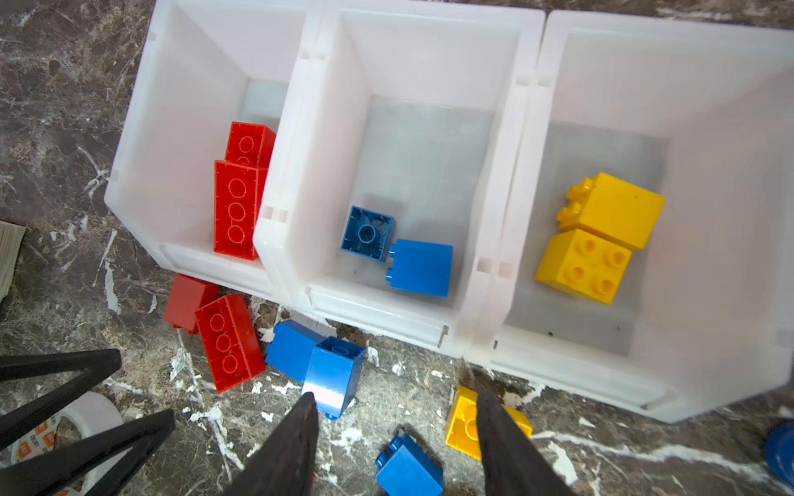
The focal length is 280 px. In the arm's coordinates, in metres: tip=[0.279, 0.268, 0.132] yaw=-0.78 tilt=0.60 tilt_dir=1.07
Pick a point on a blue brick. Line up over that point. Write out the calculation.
Blue brick: pixel (409, 474)
Going straight down, the gripper lands at: (417, 345)
Offset right in the image ≈ -0.008 m
Offset up in the image ≈ -0.087 m
Image right, in the arm's axes = (cos(yaw), sin(yaw)) = (cos(-0.78), sin(-0.78)) = (0.711, -0.703)
Image up, in the arm's axes = (-sin(yaw), cos(yaw)) = (0.703, 0.711)
Move = offset right * image right + offset up * image up = -0.008 * (0.711, -0.703) + (-0.087) * (0.703, 0.711) = (-0.067, -0.056) m
Goal = tip + move = (0.279, 0.268) + (-0.067, -0.056) = (0.212, 0.212) m
Length of the move = sqrt((-0.067)^2 + (-0.056)^2) = 0.087 m
Lined up to begin with (within 0.02 m)? 0.087 >= 0.02, so no
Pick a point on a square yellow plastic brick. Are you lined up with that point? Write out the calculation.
Square yellow plastic brick: pixel (461, 420)
Going straight down, the gripper lands at: (417, 345)
Offset right in the image ≈ 0.028 m
Offset up in the image ≈ -0.048 m
Image right, in the arm's axes = (cos(yaw), sin(yaw)) = (cos(-0.78), sin(-0.78)) = (0.711, -0.703)
Image up, in the arm's axes = (-sin(yaw), cos(yaw)) = (0.703, 0.711)
Move = offset right * image right + offset up * image up = 0.028 * (0.711, -0.703) + (-0.048) * (0.703, 0.711) = (-0.014, -0.054) m
Goal = tip + move = (0.279, 0.268) + (-0.014, -0.054) = (0.265, 0.214) m
Length of the move = sqrt((-0.014)^2 + (-0.054)^2) = 0.056 m
Lined up (within 0.02 m)? 0.056 >= 0.02, so no
